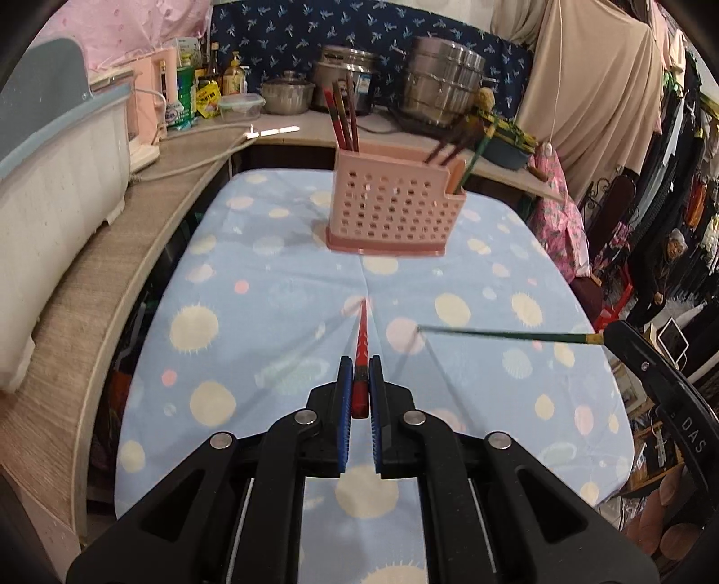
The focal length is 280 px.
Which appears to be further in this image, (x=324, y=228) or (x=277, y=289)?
(x=324, y=228)

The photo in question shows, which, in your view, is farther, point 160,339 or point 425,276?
point 425,276

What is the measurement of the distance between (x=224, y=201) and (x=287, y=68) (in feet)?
3.050

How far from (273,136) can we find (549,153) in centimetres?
100.3

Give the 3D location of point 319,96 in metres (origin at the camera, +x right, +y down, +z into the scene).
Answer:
(-0.142, -0.677, 0.782)

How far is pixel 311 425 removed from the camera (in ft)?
0.236

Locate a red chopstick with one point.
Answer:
(362, 342)

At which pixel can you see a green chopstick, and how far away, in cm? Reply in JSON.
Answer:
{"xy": [503, 334], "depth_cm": 33.0}

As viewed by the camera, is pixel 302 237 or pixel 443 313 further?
pixel 302 237

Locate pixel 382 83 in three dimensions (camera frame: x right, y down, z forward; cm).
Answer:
(9.8, -93.0, 98.1)

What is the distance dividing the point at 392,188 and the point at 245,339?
0.243 metres

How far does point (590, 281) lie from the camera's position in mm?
970

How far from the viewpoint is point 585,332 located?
0.361m

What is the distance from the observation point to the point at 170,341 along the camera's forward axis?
0.817ft

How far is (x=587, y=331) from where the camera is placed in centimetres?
36.4

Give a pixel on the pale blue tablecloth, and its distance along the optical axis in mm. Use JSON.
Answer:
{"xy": [270, 278], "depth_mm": 333}

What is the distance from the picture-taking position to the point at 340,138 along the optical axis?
273 mm

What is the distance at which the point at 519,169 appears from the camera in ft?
2.895

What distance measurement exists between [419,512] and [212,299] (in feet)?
1.037

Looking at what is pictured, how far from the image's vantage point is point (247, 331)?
0.278 meters
